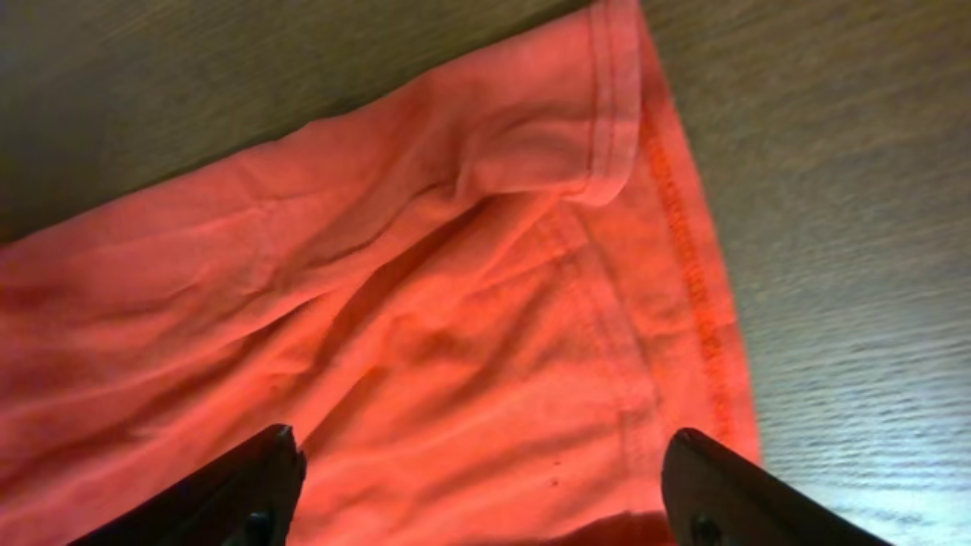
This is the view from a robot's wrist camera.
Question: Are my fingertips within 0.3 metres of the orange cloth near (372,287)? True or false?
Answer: True

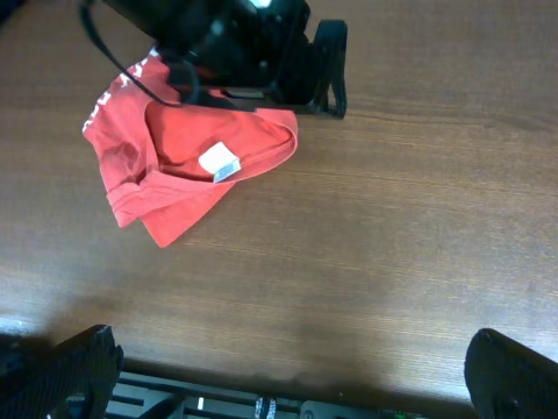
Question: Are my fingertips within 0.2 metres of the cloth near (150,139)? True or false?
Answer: False

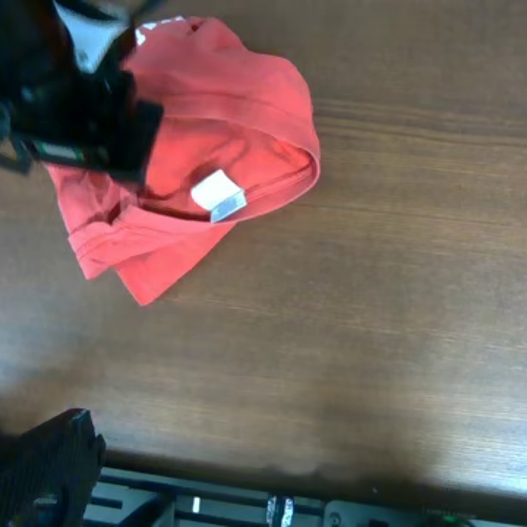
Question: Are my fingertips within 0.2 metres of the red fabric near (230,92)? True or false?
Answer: False

